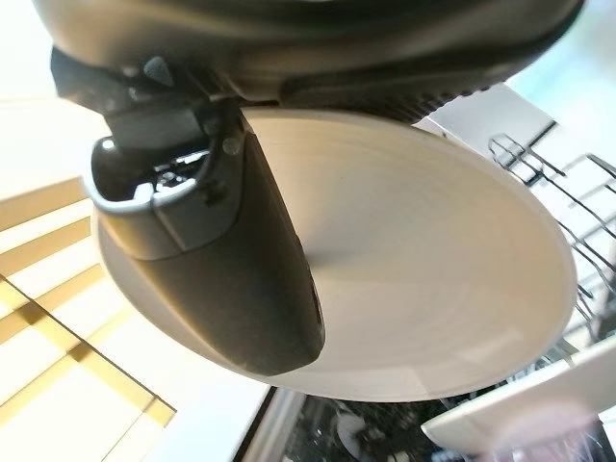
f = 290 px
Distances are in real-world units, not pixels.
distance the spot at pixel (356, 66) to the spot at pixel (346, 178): 46 millimeters
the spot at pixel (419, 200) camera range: 95 millimeters
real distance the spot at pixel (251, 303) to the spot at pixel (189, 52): 50 millimeters
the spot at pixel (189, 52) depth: 48 millimeters
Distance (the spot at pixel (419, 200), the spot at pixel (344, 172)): 26 millimeters
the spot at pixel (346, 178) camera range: 95 millimeters
